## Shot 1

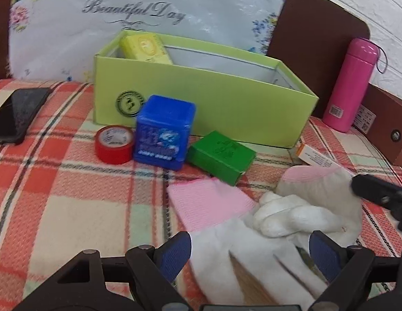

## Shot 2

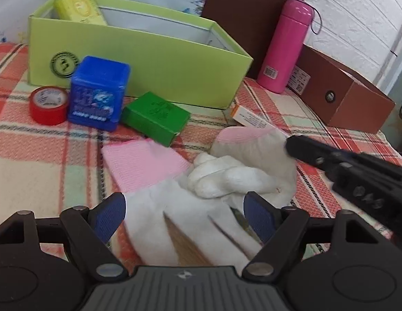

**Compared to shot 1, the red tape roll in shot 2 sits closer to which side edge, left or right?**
left

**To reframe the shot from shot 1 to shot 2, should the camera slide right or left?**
right

